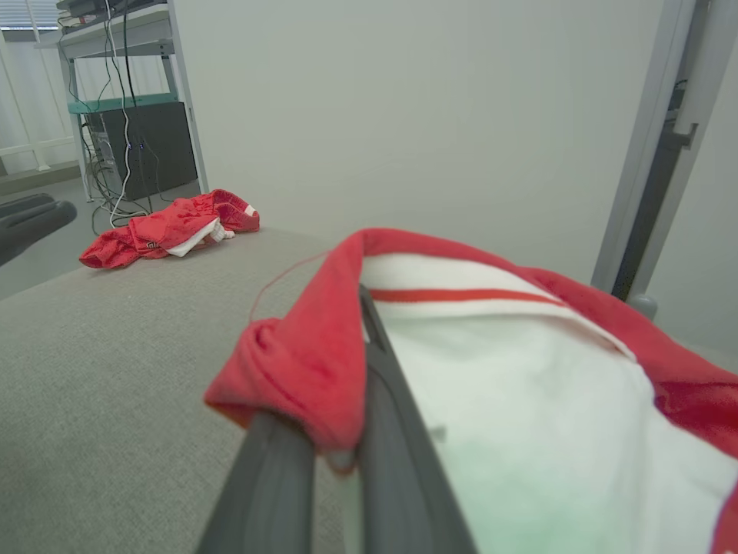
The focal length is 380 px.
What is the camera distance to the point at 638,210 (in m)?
0.583

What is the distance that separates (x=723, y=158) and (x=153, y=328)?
0.709 meters

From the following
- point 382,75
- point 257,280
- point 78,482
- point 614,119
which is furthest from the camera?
point 382,75

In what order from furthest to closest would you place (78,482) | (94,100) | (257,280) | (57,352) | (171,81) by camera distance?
1. (171,81)
2. (94,100)
3. (257,280)
4. (57,352)
5. (78,482)

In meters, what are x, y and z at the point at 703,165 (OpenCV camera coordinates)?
(0.445, -0.149, 0.516)

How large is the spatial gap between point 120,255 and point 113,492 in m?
0.346

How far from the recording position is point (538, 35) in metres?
0.545

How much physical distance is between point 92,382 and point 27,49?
289.9 cm

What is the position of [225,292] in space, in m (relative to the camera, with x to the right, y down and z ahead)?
(-0.150, 0.016, 0.383)

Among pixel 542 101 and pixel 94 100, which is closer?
pixel 542 101

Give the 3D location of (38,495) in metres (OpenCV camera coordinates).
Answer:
(-0.193, 0.128, 0.199)

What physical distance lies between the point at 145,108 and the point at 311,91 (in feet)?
4.885

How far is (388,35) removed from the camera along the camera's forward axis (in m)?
0.654

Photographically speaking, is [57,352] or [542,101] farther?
[542,101]

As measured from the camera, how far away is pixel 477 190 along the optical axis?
0.680m

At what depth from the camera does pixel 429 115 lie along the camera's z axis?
0.672 metres

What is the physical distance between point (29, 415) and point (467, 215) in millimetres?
662

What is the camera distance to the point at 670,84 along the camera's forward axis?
49.9 cm

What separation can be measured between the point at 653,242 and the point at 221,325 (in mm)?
622

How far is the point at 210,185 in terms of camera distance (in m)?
1.073

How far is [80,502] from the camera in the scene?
0.196m

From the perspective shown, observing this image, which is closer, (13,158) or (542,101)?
(542,101)

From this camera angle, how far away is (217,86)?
0.905 m
